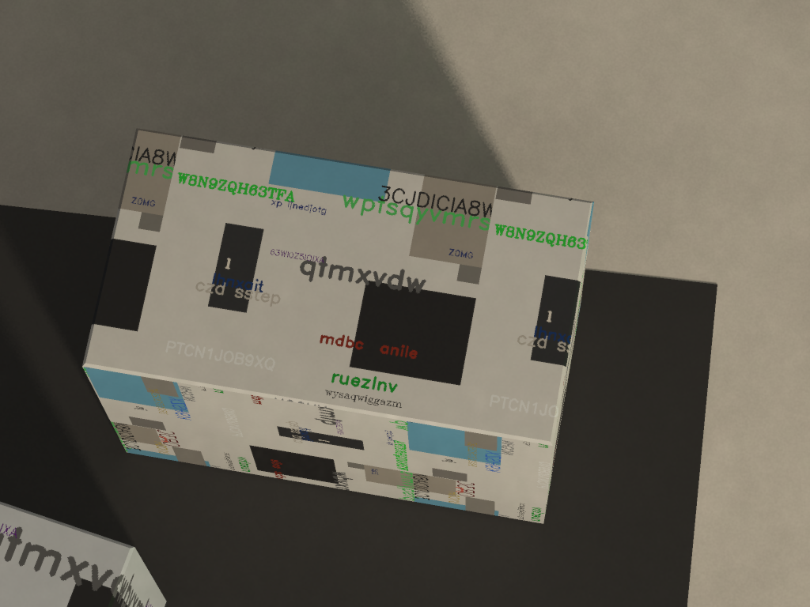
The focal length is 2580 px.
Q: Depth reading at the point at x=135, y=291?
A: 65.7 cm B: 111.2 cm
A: A
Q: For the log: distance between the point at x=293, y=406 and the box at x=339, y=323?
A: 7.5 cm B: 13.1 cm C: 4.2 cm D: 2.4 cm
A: D
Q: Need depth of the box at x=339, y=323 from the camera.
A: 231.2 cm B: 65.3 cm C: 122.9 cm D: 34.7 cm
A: B
